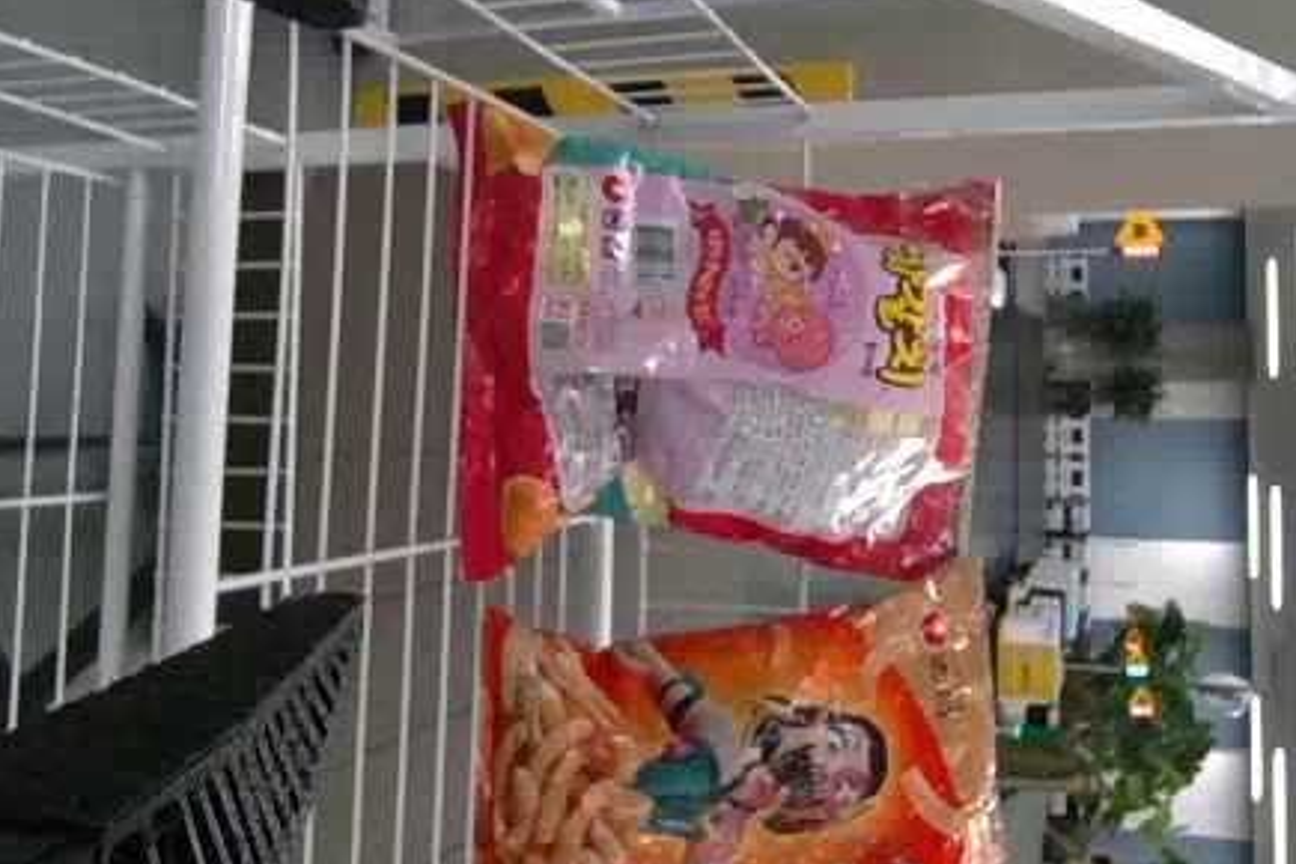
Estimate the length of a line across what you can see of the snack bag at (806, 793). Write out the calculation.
True size ≈ 20.4 cm
Edge pixels: (476, 829), (992, 774)
Size in the image = √((992 − 476)² + (829 − 774)²) = 519 px
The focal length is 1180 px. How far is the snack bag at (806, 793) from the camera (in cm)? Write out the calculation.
Depth = focal length × true size ÷ size in the image = 1180 × 20.4 ÷ 519 = 46.4 cm
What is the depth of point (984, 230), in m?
0.514
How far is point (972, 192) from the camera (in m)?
0.522
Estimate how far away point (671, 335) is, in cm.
42.8
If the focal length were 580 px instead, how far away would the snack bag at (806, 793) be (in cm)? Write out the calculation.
Depth = focal length × true size ÷ size in the image = 580 × 20.4 ÷ 519 = 22.8 cm
